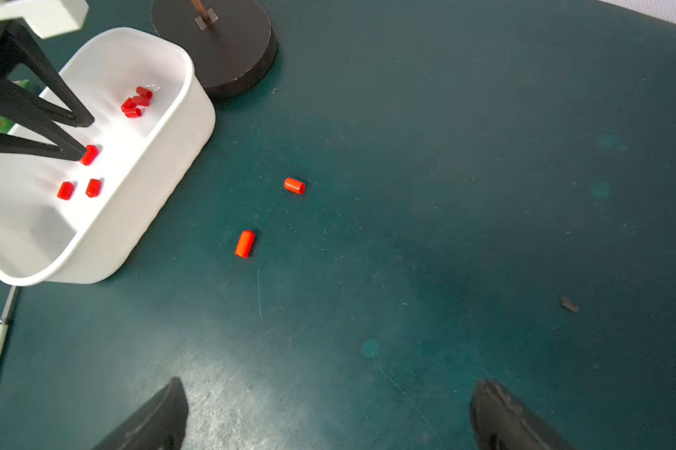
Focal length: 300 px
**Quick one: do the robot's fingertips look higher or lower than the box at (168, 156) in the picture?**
lower

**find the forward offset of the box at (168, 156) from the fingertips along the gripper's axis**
~23 centimeters

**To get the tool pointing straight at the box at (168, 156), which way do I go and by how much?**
15 centimeters left, 2 centimeters up

